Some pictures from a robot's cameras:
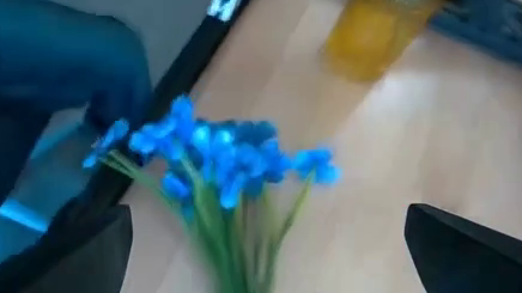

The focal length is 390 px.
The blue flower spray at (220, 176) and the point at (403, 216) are 15 cm apart.
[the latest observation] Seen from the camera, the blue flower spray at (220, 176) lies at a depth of 24 cm.
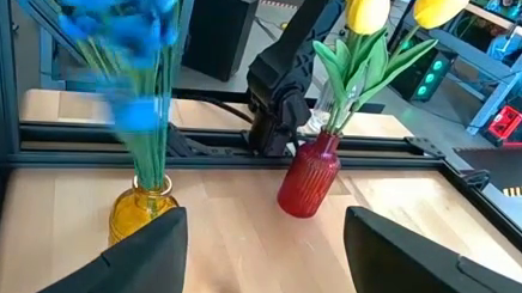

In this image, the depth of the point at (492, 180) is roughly 274 cm.
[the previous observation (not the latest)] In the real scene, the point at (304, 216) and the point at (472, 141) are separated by 17 cm, point to point.
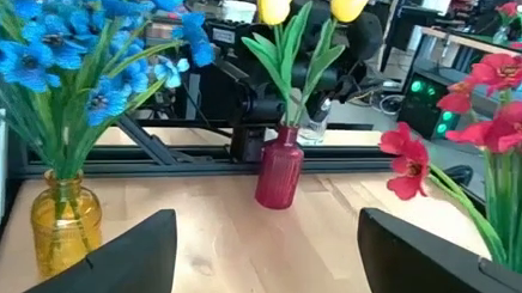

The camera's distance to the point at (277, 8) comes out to 41 cm.
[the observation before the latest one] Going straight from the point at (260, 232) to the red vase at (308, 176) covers 9 cm.
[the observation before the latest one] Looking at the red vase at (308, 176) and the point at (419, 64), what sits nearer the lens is the red vase at (308, 176).
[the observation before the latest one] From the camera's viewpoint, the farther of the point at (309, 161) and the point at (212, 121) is the point at (212, 121).
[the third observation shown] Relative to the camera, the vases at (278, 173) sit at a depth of 56 cm.
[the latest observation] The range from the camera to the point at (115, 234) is 47 cm.
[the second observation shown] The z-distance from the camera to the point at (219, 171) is 57 cm.
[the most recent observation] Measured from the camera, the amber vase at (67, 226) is 35 cm away.
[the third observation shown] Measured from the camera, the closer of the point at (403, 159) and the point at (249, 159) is the point at (403, 159).
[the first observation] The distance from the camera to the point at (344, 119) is 33 cm.
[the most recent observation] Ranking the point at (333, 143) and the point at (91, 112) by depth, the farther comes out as the point at (333, 143).
